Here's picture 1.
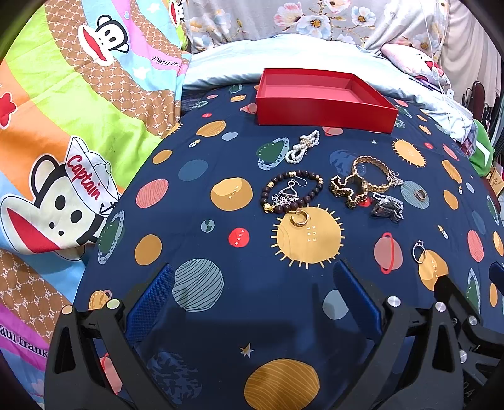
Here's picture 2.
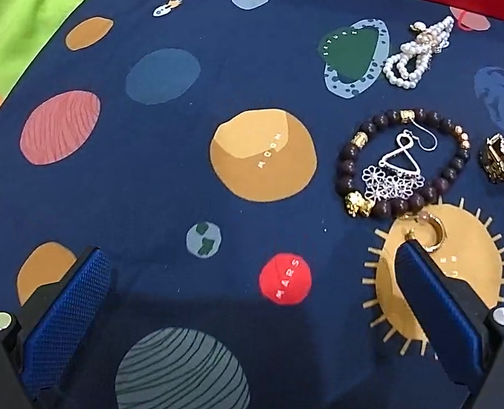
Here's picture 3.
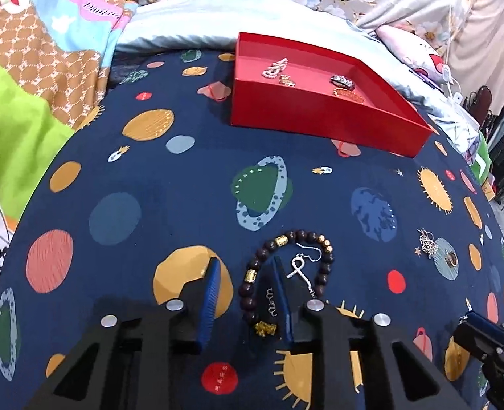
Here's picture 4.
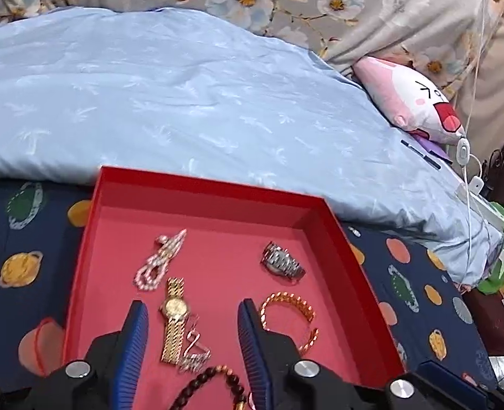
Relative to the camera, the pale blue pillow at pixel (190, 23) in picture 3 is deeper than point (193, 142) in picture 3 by 163 millimetres.
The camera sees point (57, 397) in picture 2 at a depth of 106 millimetres.
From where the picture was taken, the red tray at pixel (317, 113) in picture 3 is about 192 millimetres away.
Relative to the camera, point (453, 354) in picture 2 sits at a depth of 73 millimetres.
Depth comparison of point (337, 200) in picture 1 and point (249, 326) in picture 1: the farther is point (337, 200) in picture 1.
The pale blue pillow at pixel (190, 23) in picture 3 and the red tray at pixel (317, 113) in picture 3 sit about 390 millimetres from each other.
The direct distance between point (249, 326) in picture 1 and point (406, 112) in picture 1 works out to 552 millimetres.
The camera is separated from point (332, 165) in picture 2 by 148 millimetres.
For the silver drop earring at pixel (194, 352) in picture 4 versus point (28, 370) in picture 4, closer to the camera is point (28, 370) in picture 4.
